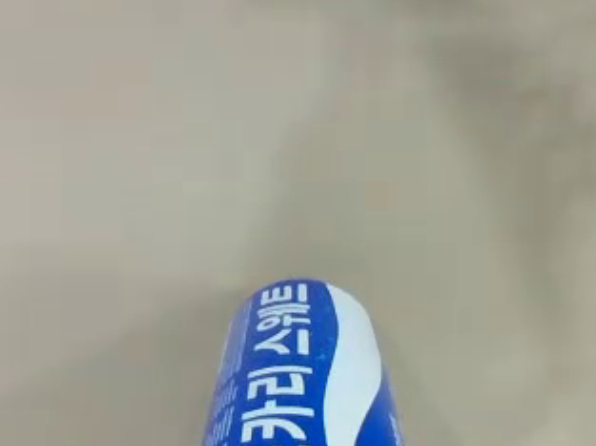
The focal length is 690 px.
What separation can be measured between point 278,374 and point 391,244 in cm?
10.4

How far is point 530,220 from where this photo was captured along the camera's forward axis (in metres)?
0.24

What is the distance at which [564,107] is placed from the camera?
0.24m

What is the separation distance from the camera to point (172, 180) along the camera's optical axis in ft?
0.80

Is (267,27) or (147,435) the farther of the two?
(147,435)

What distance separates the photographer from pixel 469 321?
25.3 centimetres

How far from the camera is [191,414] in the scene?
10.30 inches

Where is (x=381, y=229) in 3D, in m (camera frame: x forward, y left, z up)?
(0.247, -0.030, -0.002)

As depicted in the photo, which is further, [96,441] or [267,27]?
[96,441]

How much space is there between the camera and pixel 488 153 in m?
0.24

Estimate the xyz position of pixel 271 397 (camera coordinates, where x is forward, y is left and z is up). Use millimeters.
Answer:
(145, 6, -37)

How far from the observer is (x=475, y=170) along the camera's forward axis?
0.24m

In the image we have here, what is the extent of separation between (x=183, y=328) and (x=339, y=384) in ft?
0.38

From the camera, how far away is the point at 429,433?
263 millimetres

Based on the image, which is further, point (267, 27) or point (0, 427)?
point (0, 427)

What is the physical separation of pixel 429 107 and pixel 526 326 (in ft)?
0.30

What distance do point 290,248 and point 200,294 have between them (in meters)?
0.04

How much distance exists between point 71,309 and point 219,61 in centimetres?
10.8

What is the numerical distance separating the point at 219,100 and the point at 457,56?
84 millimetres

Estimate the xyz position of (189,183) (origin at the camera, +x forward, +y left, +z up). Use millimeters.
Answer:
(244, 38, 14)

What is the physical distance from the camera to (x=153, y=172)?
0.795ft
